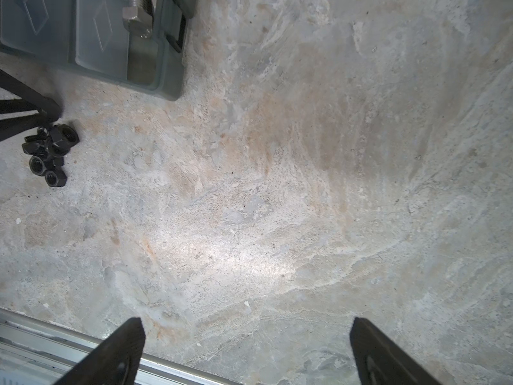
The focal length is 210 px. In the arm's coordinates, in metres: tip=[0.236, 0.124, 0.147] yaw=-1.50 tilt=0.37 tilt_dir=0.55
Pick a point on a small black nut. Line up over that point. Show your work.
Small black nut: pixel (65, 138)
Spot straight below the gripper: (266, 238)
Offset right in the picture: about -0.214 m
Offset up in the picture: about 0.100 m
Picture right, in the arm's axes = (cos(yaw), sin(yaw)) = (cos(-1.50), sin(-1.50)) = (0.071, -0.997)
Picture up, in the arm's axes = (-sin(yaw), cos(yaw)) = (0.997, 0.071)
Move = offset right * picture right + offset up * picture up = -0.214 * (0.071, -0.997) + 0.100 * (0.997, 0.071) = (0.085, 0.220) m
Goal = tip + move = (0.236, 0.124) + (0.085, 0.220) = (0.321, 0.344) m
Length of the move = sqrt(0.085^2 + 0.220^2) = 0.236 m
Lined up before moving (within 0.02 m)? 0.236 >= 0.02, so no
